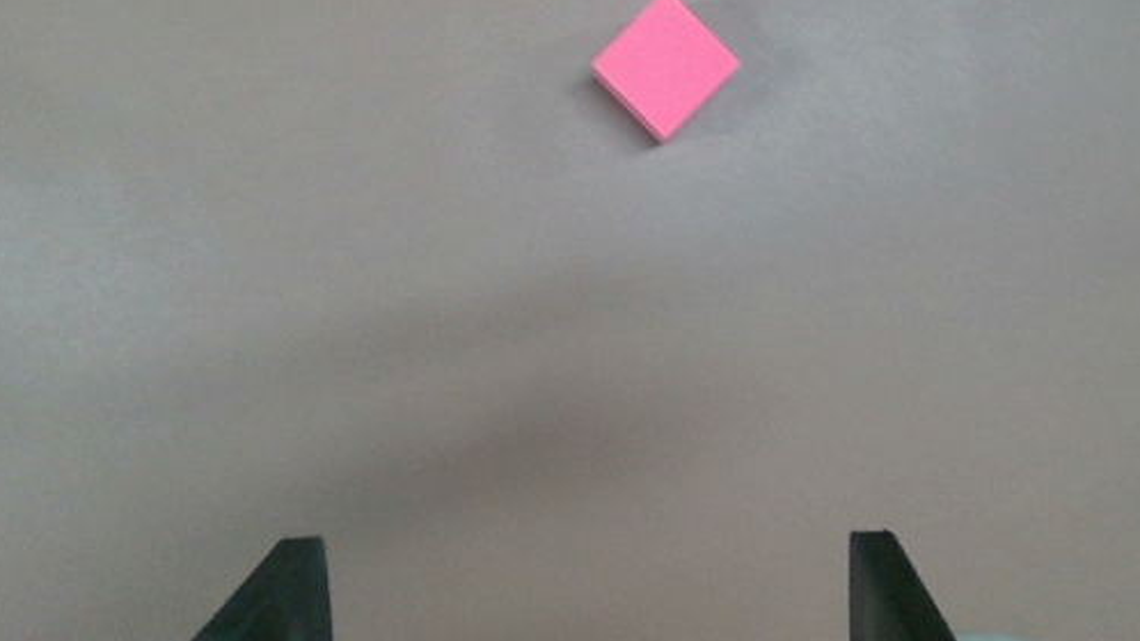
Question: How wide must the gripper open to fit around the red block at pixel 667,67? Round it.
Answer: 6 cm.

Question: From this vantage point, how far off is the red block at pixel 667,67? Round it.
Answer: 50 cm.

